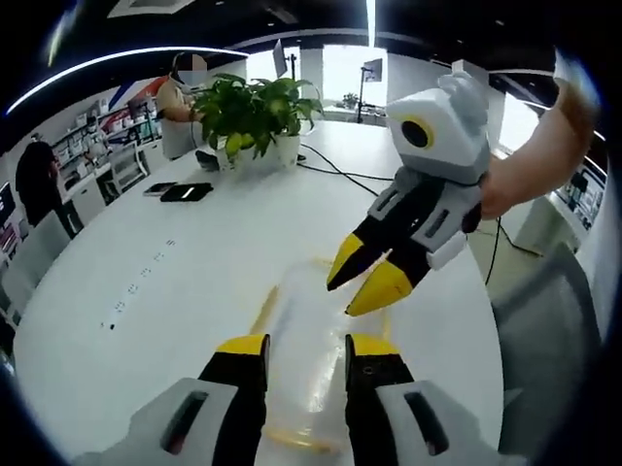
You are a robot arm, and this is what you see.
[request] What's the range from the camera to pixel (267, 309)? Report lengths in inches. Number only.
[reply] 9.6
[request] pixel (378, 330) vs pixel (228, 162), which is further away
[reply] pixel (228, 162)
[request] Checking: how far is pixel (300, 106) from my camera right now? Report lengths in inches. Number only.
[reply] 19.2
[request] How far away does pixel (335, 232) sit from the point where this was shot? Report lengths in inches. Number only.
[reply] 14.3
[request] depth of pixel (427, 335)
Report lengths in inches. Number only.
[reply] 8.1
